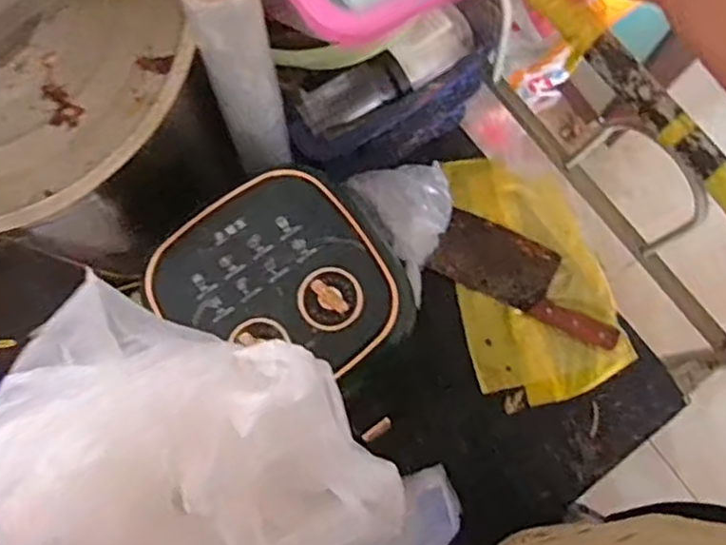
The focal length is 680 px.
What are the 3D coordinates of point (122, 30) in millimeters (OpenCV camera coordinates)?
(-217, -219, 605)

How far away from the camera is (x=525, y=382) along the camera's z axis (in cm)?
95.2

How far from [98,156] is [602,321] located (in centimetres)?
68.8

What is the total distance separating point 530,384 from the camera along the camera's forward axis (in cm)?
95.2

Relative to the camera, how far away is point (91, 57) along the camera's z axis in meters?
0.60

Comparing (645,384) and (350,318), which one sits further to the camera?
(645,384)

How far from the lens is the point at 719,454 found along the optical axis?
1474 mm

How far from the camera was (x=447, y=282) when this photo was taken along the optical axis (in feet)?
3.18

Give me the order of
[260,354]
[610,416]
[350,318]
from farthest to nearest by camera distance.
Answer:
1. [610,416]
2. [350,318]
3. [260,354]

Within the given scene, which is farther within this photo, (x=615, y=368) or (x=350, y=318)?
(x=615, y=368)

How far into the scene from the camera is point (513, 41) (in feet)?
2.85

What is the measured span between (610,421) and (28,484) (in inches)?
31.69

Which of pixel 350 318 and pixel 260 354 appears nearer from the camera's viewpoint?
pixel 260 354

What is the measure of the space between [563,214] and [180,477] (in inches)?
31.59

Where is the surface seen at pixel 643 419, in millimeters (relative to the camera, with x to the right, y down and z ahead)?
(389, 202, 946)

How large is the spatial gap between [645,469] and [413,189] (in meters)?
0.89

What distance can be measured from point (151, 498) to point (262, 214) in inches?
15.68

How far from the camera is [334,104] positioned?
2.736ft

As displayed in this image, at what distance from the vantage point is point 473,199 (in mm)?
1013

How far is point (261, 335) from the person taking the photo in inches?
25.30

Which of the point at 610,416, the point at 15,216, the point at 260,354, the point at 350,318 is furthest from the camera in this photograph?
the point at 610,416

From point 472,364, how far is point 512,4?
1.582ft

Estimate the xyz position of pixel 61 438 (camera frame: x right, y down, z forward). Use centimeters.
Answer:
(-13.9, 7.6, 31.7)
